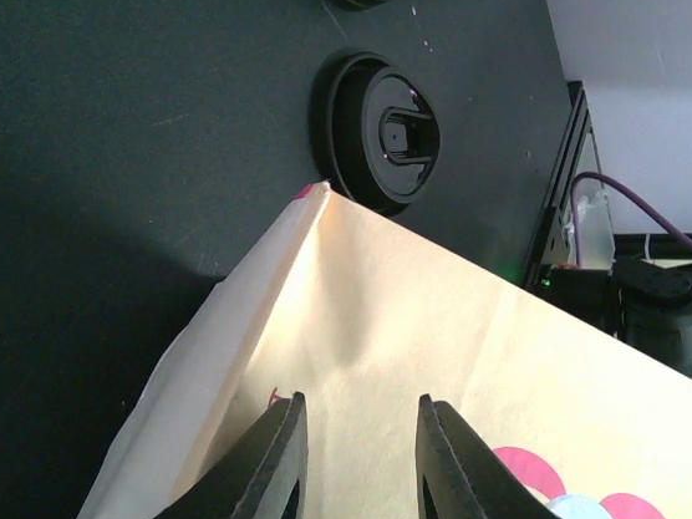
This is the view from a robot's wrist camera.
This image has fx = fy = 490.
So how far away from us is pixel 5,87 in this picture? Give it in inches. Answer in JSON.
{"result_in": 5.4}
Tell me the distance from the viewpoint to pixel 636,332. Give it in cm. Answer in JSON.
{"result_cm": 37.4}
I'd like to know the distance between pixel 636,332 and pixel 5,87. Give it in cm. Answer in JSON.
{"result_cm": 41.4}
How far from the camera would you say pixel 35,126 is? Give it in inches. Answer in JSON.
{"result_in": 5.6}
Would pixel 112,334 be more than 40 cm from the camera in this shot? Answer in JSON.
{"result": false}
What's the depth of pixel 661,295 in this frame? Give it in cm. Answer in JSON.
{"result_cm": 35.5}
